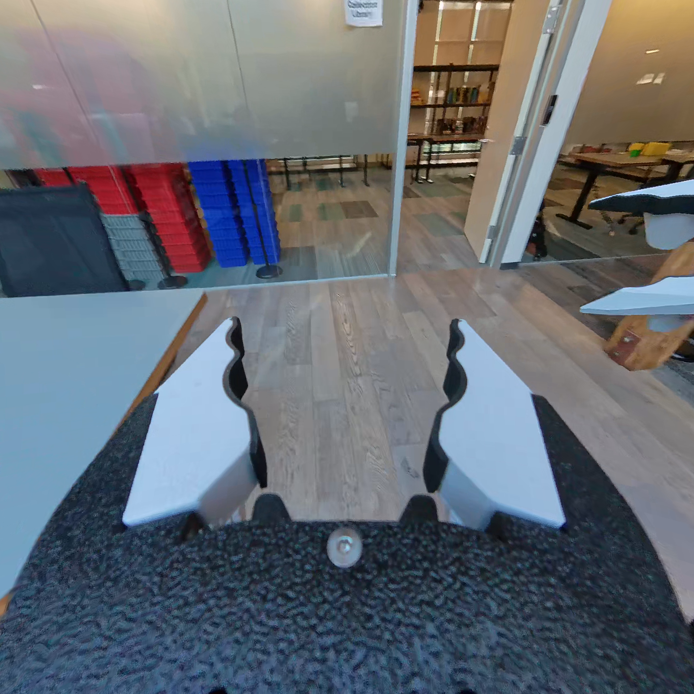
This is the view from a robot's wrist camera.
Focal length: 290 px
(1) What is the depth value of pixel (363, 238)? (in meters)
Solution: 3.388m
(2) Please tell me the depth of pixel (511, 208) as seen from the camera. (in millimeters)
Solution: 2366mm
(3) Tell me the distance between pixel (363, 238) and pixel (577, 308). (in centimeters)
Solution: 219.3cm
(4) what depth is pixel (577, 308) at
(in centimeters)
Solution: 212.1cm
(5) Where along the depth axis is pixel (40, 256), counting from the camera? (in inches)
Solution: 42.2in
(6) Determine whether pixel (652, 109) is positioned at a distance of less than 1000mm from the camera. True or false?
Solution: false
